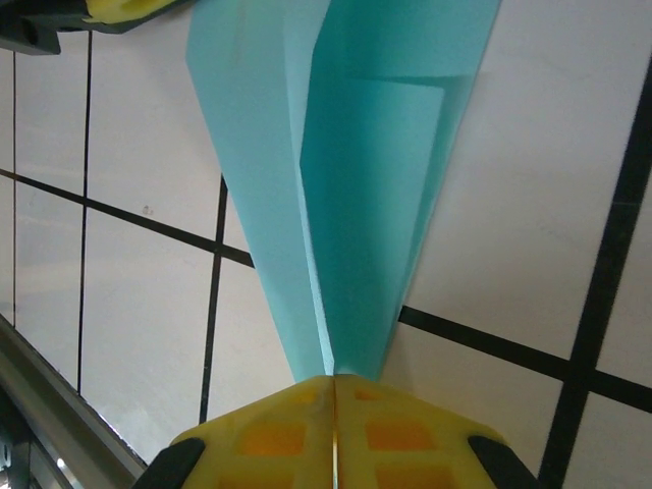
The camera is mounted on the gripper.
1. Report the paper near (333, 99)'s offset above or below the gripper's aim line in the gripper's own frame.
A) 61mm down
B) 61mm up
B) 61mm up
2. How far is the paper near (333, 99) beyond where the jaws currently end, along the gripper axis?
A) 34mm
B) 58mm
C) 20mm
A) 34mm
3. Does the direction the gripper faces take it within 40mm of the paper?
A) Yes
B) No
B) No
